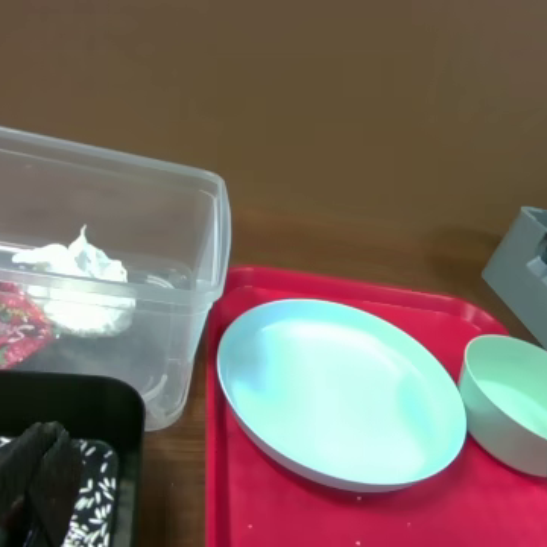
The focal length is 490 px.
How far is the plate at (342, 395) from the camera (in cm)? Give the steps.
Actual size: about 18.2 cm
Edges: (222, 338), (456, 454)
Size in the image = sqrt((456 - 222)^2 + (454 - 338)^2) = 261 px
Depth = focal length * actual size / size in the image = 490 * 18.2 / 261 = 34.2 cm
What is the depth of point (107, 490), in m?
0.26
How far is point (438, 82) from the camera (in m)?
0.58
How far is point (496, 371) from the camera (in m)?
0.41
